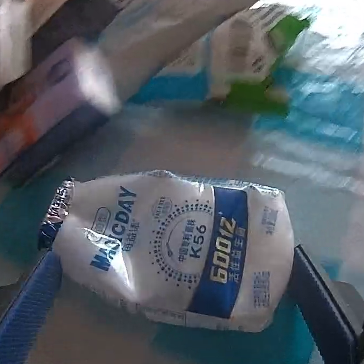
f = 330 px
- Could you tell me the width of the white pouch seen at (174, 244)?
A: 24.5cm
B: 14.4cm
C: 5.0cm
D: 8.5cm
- C
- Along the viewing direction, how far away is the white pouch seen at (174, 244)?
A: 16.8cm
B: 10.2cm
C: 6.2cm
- B
